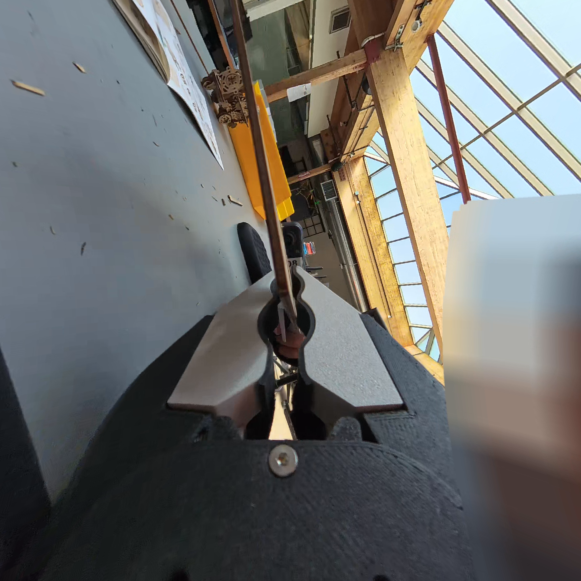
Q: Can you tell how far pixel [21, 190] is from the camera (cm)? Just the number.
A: 8.1
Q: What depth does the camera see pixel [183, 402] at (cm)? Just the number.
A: 6.5
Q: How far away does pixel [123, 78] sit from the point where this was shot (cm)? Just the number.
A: 16.9
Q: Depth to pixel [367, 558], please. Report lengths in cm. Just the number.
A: 3.9
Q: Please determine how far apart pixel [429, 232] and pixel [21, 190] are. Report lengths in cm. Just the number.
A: 511.0
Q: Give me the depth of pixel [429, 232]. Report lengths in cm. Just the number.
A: 437.6
